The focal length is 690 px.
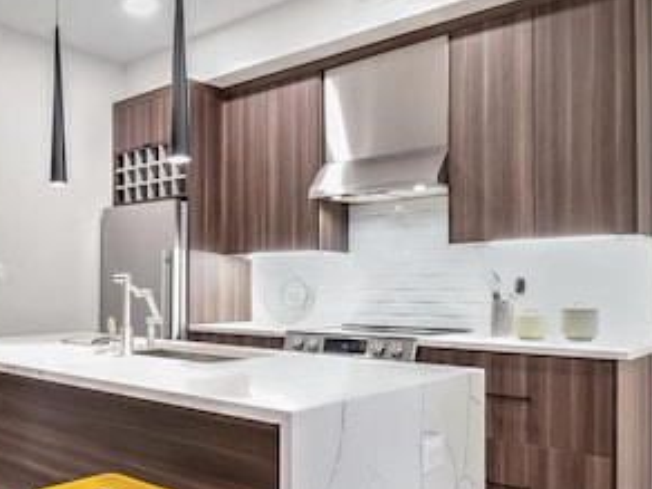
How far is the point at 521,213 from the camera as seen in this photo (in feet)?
11.7

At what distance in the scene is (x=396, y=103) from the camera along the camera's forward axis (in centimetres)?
400

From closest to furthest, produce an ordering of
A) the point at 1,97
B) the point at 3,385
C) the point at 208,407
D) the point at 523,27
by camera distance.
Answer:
the point at 208,407, the point at 3,385, the point at 523,27, the point at 1,97

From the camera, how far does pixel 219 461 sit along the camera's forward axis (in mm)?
1916

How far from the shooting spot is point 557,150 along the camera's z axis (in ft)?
11.4

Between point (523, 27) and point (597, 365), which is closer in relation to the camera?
point (597, 365)

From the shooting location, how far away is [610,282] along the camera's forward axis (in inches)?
144

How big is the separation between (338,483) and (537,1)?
2.78 metres

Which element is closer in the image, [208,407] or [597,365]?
[208,407]

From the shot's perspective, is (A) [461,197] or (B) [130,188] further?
(B) [130,188]

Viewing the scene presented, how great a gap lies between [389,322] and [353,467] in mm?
2672

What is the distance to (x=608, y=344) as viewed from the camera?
3.38m

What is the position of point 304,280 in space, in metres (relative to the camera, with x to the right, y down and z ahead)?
(-0.16, 0.24, 4.66)

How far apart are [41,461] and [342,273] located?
2402 millimetres

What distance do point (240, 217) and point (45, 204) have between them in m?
1.35

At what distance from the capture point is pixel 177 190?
461 cm

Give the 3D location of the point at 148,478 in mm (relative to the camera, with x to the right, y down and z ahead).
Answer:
(-569, 758, 2121)

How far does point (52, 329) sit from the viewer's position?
4532 mm

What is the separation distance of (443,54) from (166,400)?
2756 millimetres

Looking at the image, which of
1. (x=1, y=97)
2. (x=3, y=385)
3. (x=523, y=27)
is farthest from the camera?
(x=1, y=97)

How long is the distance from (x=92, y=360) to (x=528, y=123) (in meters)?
2.35

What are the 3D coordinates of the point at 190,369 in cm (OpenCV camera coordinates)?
(-42, 38, 208)

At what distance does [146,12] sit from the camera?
14.4 feet
